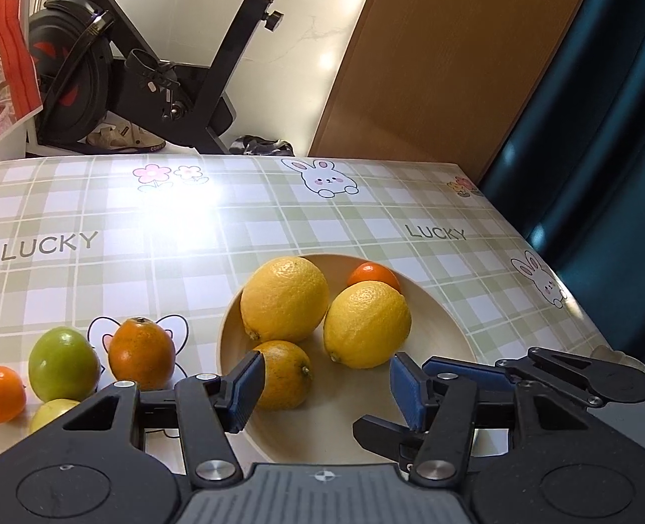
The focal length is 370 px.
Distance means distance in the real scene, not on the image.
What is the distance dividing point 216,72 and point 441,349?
87.0 centimetres

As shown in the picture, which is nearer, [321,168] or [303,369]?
[303,369]

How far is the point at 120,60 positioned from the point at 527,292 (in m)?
1.101

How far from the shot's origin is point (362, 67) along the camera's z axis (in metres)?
0.536

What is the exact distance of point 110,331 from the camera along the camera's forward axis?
0.743ft

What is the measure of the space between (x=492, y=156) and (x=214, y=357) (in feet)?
1.929

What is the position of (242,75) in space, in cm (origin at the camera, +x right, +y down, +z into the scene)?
(-26.1, -60.7, 109.7)

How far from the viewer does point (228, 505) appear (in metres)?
0.046

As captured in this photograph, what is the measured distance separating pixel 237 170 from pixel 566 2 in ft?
1.887

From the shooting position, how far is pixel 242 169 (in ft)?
1.333

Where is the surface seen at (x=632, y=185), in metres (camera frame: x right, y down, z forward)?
(0.432, -0.111, 0.382)

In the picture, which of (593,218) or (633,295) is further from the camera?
(593,218)

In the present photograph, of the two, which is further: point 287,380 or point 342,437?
point 342,437

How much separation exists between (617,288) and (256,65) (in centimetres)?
113.1

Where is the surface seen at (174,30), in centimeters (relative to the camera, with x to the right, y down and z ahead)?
(-49.3, -77.2, 100.2)

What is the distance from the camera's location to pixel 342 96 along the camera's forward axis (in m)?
0.577

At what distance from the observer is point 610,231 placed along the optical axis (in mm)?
421

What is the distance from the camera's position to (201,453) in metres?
0.063

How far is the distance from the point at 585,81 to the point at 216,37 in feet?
3.475

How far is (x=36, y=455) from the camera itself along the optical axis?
0.050 meters

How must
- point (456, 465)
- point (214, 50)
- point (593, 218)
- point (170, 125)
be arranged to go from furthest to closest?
1. point (214, 50)
2. point (170, 125)
3. point (593, 218)
4. point (456, 465)

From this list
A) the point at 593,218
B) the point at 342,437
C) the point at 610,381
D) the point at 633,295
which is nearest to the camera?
the point at 610,381

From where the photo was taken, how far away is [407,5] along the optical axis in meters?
0.455
